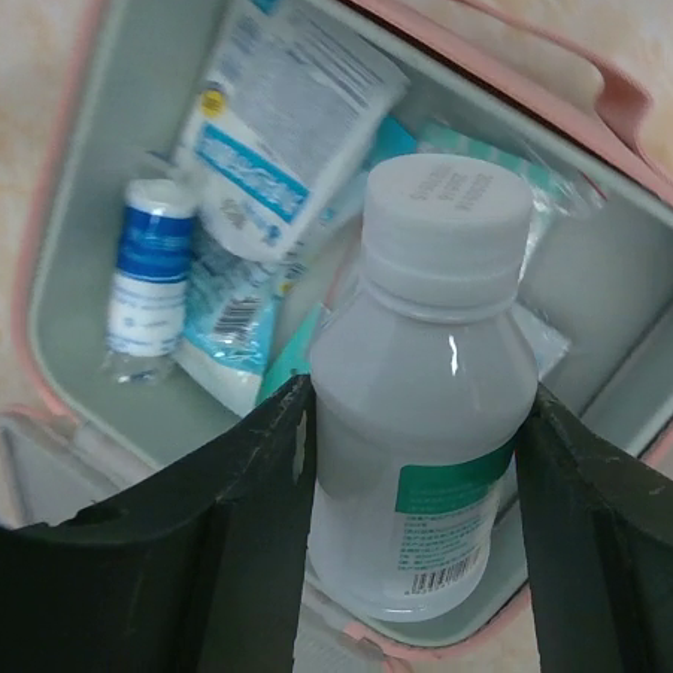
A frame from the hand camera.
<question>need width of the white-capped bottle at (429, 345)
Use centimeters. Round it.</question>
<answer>Around 4 cm</answer>
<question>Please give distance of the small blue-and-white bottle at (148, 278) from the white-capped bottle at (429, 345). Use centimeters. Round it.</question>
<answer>Around 22 cm</answer>
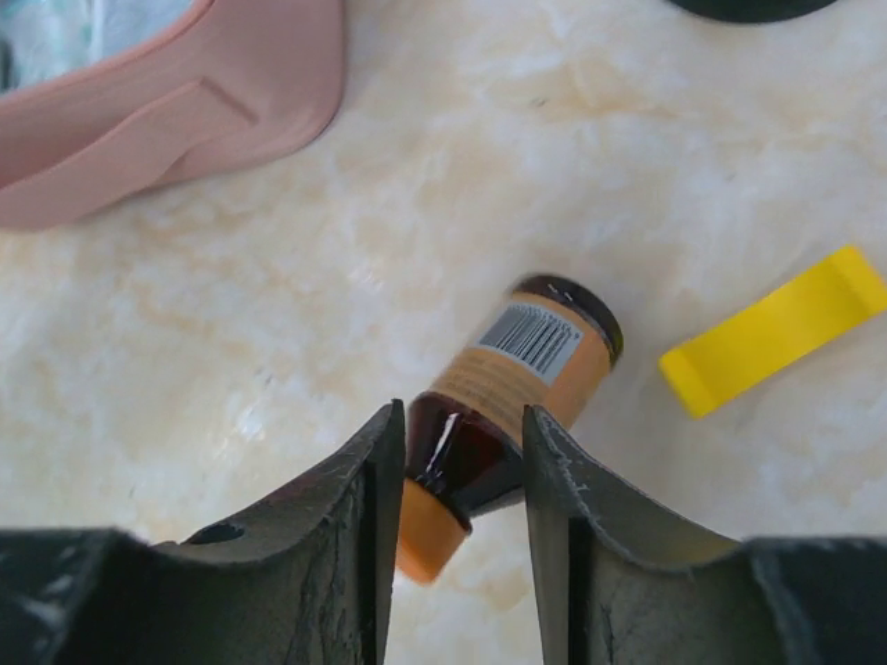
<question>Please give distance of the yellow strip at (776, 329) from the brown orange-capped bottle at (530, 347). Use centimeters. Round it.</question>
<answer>Around 9 cm</answer>
